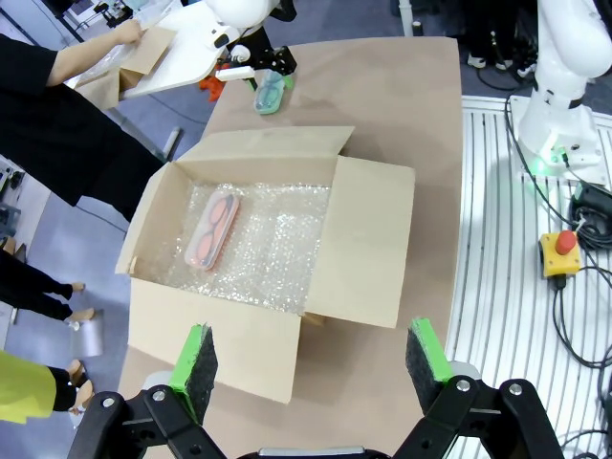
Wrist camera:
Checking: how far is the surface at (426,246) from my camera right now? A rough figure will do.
Approximately 53 centimetres.
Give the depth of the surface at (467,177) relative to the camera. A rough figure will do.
Approximately 71 centimetres.
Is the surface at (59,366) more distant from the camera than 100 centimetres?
Yes.
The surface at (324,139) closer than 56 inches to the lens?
Yes.
